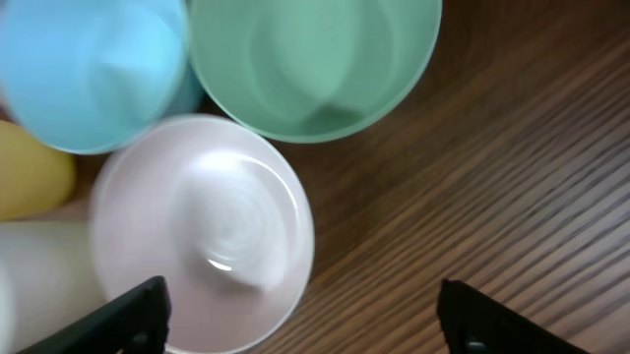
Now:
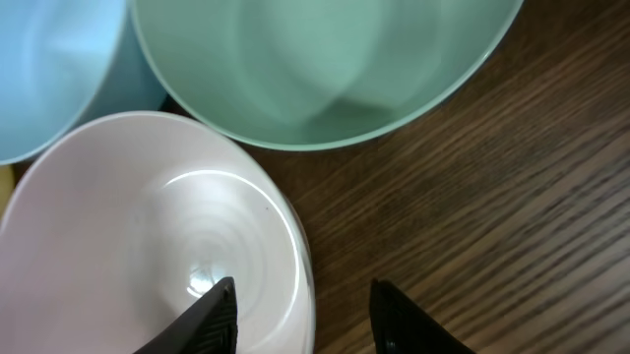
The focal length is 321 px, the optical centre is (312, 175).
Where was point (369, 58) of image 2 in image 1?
[346, 77]
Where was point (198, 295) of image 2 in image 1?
[225, 246]
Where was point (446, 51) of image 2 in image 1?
[397, 75]
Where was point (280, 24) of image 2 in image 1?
[282, 50]
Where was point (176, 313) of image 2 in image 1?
[209, 259]
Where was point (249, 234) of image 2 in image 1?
[262, 201]
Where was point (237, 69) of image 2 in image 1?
[252, 83]
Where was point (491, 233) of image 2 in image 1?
[426, 196]
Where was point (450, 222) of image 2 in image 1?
[399, 189]
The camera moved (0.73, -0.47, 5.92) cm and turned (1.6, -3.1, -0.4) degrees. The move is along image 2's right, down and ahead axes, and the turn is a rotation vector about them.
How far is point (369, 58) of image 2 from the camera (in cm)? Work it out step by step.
Same point in image 1: (346, 77)
Lens distortion: small
With the camera's turn undone = (346, 77) rotated by (-1.6, 3.1, 0.4) degrees = (364, 86)
Parallax in y = 86 − 58 = 28 px
Pixels from centre = 86 − 175 = -89 px
Depth = (focal length × move down − pixels from centre × move ahead) / parallax = (321 × (-0.47) − (-89) × 5.92) / 28 = (-150.87 − (-526.88)) / 28 = 376.01 / 28 = 13.4 cm
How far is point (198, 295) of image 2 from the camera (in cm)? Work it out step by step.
Same point in image 1: (225, 246)
Lens distortion: small
With the camera's turn undone = (225, 246) rotated by (-1.6, 3.1, 0.4) degrees = (242, 254)
Parallax in x = 242 − 198 = 44 px
Pixels from centre = 242 − 312 = -70 px
Depth = (focal length × move right − pixels from centre × move ahead) / parallax = (321 × 0.73 − (-70) × 5.92) / 44 = (234.33 − (-414.4)) / 44 = 648.73 / 44 = 14.7 cm
